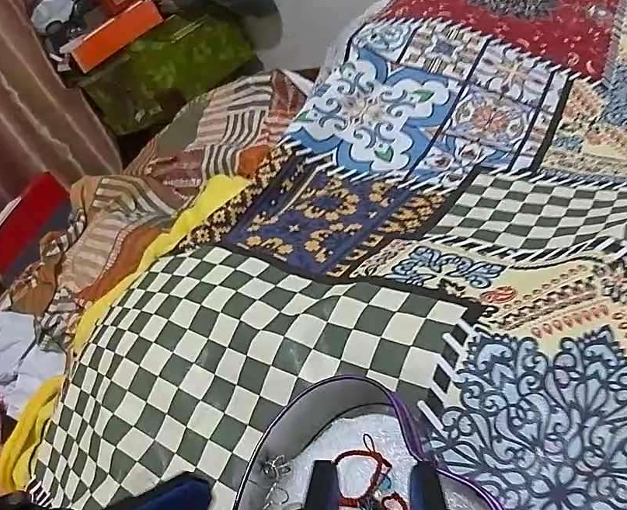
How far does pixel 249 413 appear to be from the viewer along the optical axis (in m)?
0.210

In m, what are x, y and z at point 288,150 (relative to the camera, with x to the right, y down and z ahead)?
(-0.020, -0.081, 0.366)

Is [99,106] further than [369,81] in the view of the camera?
Yes

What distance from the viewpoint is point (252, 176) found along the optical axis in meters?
0.367

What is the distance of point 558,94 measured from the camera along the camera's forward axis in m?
0.373

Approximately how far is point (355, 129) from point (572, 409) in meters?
0.293

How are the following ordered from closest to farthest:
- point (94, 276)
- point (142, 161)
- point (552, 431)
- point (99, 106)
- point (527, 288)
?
point (552, 431) < point (527, 288) < point (94, 276) < point (142, 161) < point (99, 106)

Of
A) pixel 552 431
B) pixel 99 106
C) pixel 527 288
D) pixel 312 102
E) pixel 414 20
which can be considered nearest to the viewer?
pixel 552 431

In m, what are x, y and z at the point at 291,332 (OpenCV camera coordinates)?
(-0.010, 0.035, 0.220)

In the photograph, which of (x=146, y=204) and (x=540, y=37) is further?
(x=146, y=204)

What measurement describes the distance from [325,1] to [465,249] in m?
1.373

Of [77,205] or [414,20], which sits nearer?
[414,20]

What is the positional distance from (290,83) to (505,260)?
0.730 metres

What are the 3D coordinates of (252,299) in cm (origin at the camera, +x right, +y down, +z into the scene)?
(-3.1, 2.2, 24.4)

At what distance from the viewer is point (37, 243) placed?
1.022m

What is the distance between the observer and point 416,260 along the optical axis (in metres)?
0.242

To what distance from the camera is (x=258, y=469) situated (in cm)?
16.3

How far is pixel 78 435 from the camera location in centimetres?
25.0

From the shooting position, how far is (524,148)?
0.344 m

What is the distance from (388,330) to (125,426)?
142 mm

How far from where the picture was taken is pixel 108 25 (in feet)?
3.945

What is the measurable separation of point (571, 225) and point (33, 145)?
5.737 ft

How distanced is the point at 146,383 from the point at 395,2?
1.542ft
